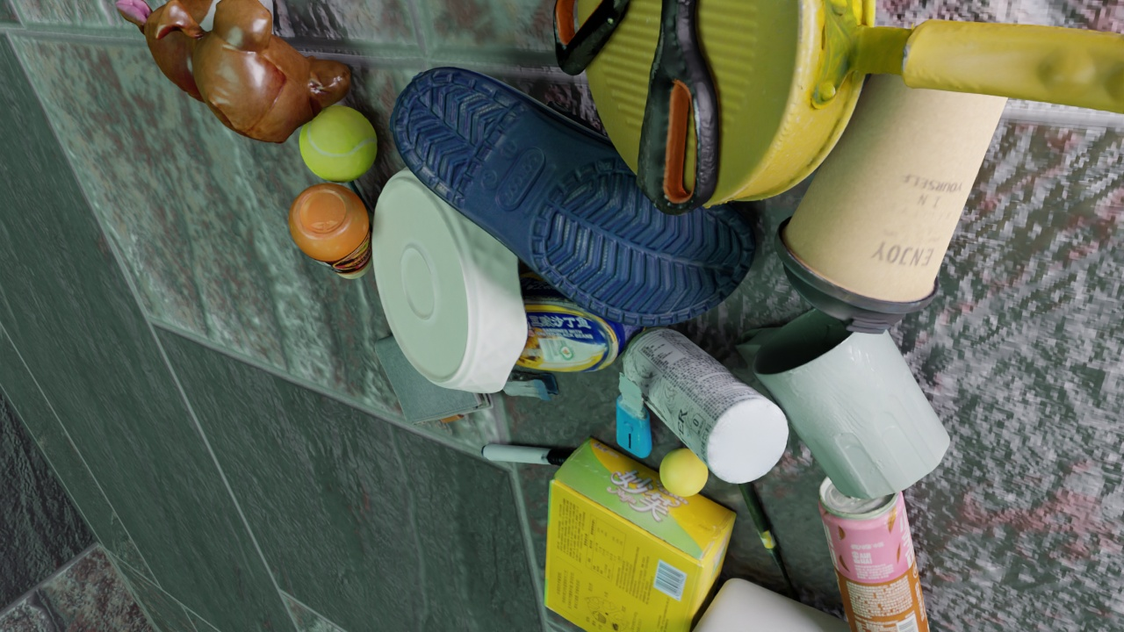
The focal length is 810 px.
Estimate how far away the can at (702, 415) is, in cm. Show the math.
Edge pixels: (619, 382), (789, 431)
Actual size across the line of sight ≈ 12.3 cm
Apparent size = √((789 - 619)² + (431 - 382)²) = 177 px
Distance from the camera = focal length × actual size / apparent size = 810 × 12.3 / 177 = 56.3 cm
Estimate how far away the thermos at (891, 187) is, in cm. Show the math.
Edge pixels: (942, 90), (852, 329)
Actual size across the line of sight ≈ 13.6 cm
Apparent size = √((942 - 852)² + (329 - 90)²) = 255 px
Distance from the camera = focal length × actual size / apparent size = 810 × 13.6 / 255 = 43.2 cm
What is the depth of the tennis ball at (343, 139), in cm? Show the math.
Edge pixels: (298, 143), (377, 143)
Actual size across the line of sight ≈ 6.8 cm
Apparent size = 377 - 298 = 79 px
Distance from the camera = focal length × actual size / apparent size = 810 × 6.8 / 79 = 69.7 cm
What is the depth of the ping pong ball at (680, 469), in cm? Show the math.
Edge pixels: (658, 472), (708, 472)
Actual size across the line of sight ≈ 4.2 cm
Apparent size = 708 - 658 = 50 px
Distance from the camera = focal length × actual size / apparent size = 810 × 4.2 / 50 = 68.0 cm
